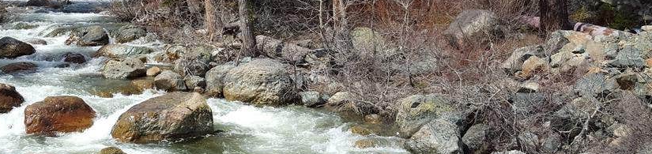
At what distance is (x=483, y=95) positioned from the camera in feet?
38.0

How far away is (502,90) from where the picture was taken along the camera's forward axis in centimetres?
1154

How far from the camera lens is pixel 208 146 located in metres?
10.9

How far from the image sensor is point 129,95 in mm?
13780

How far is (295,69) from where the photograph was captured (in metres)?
14.4

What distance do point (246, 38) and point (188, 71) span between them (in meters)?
1.65

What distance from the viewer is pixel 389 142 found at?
1140 centimetres

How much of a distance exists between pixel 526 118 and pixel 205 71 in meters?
6.96

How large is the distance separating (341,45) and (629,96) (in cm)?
588

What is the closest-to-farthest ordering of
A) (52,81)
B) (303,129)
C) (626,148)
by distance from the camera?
(626,148)
(303,129)
(52,81)

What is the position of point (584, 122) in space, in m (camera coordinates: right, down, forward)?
(3.39, 0.59, 10.55)

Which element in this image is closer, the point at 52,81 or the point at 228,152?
the point at 228,152

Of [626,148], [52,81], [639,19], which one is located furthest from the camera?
[639,19]

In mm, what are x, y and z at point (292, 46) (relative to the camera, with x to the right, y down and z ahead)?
(-749, -655, 16719)

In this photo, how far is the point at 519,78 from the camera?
13.5 m

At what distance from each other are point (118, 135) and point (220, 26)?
6.96m

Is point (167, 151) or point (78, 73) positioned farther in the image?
point (78, 73)

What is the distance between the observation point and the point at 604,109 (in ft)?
35.3

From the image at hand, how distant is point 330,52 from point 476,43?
2860 mm

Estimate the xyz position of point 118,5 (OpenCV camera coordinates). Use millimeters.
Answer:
(-6245, -2159, 22505)

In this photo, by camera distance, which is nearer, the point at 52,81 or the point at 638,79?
the point at 638,79

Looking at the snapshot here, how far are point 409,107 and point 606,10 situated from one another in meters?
7.83

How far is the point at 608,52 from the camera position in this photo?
1312 cm
